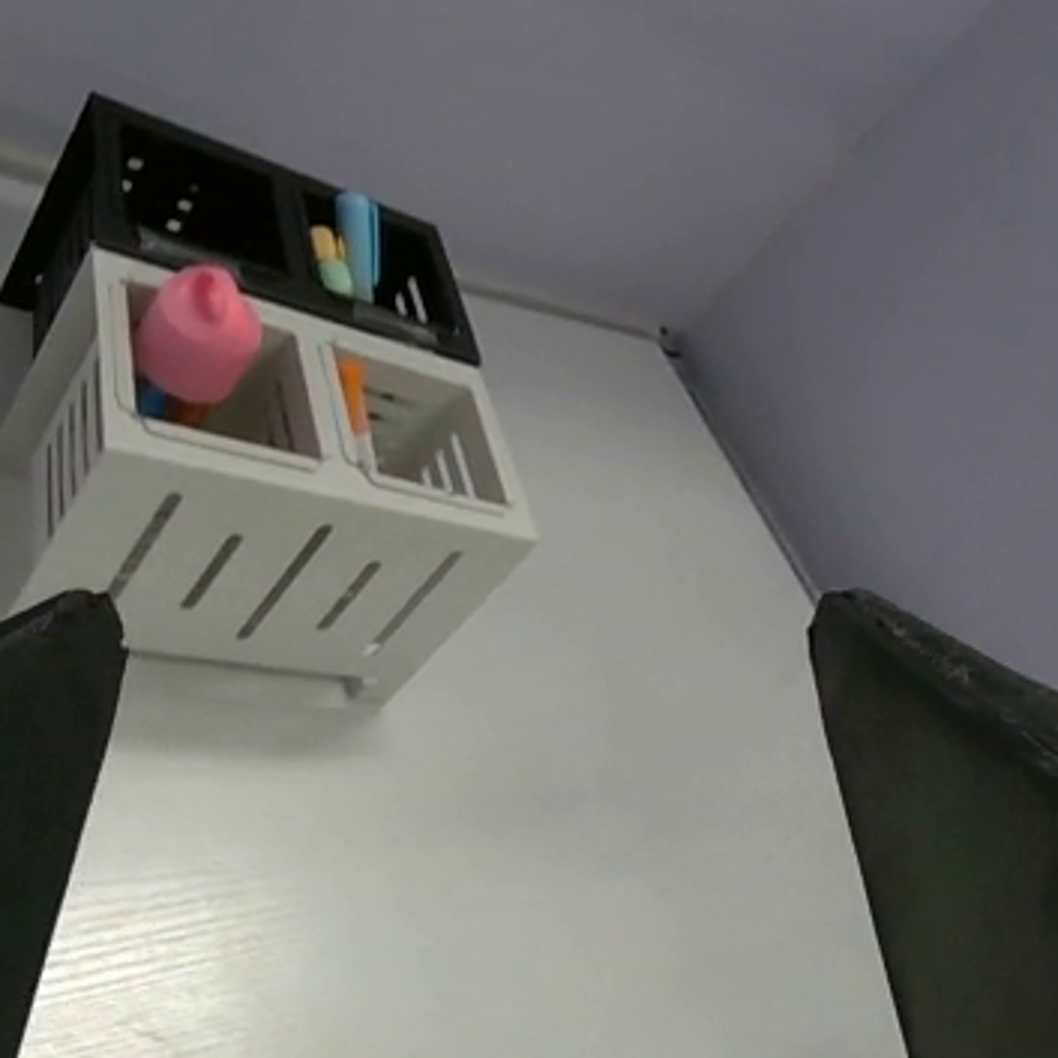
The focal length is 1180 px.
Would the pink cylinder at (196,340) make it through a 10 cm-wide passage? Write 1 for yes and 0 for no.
1
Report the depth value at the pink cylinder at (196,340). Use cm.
42.6 cm, roughly.
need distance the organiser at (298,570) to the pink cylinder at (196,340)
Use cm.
Looks like 10.1 cm.
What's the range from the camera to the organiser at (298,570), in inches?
The camera is 18.4 in from the organiser at (298,570).
